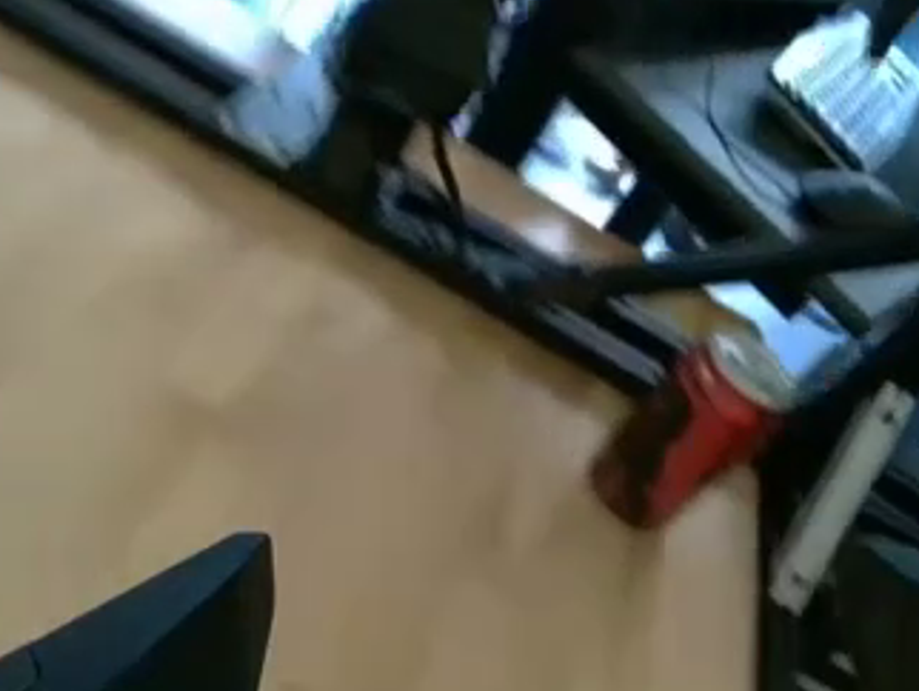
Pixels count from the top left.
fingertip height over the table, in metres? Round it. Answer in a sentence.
The tips are 0.30 m up.
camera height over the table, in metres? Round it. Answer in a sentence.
The camera is at 0.38 m.
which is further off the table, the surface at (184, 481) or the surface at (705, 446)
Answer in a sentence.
It's the surface at (705, 446).
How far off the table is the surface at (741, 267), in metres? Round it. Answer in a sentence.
Its height is 0.12 m.
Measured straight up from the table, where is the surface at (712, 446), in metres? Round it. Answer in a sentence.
It's 0.08 m up.
